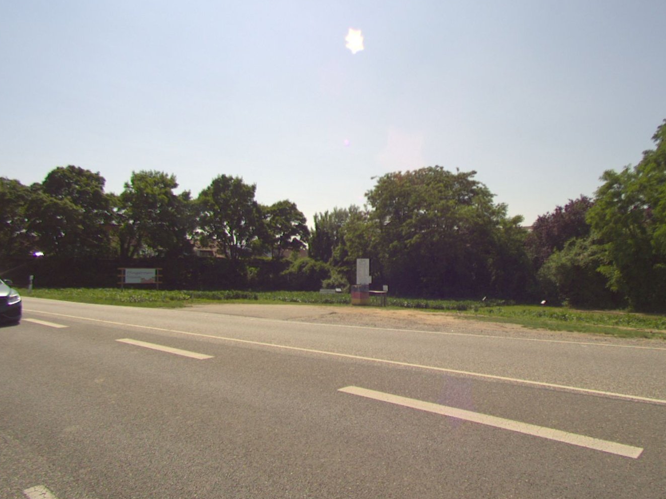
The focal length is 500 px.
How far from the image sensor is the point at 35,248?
55.1m

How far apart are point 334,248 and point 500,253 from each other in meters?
27.3

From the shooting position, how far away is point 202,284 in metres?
67.1

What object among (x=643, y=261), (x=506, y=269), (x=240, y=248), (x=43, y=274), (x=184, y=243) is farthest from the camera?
(x=240, y=248)

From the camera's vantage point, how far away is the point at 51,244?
49126 millimetres

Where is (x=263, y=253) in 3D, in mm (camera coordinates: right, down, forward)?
(-8914, 502, 66344)

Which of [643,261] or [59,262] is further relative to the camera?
[59,262]

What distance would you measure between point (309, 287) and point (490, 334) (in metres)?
54.0

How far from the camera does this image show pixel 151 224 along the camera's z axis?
2248 inches

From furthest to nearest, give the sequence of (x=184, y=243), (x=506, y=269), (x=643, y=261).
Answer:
1. (x=184, y=243)
2. (x=506, y=269)
3. (x=643, y=261)

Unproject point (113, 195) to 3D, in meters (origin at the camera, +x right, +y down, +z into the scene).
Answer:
(-27.17, -6.55, 64.68)

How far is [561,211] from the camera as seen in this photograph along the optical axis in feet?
163

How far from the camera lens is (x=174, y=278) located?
61396 mm

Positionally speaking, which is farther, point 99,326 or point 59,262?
point 59,262

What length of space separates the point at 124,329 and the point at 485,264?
46.2m

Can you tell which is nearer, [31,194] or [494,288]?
[494,288]

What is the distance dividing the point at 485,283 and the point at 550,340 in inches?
1694

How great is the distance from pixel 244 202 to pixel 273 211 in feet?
23.4

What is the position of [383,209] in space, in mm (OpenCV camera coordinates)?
(5656, -4301, 55133)

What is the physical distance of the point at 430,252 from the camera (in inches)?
1898

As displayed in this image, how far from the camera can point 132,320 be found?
14.6 m

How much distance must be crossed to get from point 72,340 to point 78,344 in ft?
2.00

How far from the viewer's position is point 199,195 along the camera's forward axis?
69.3 meters
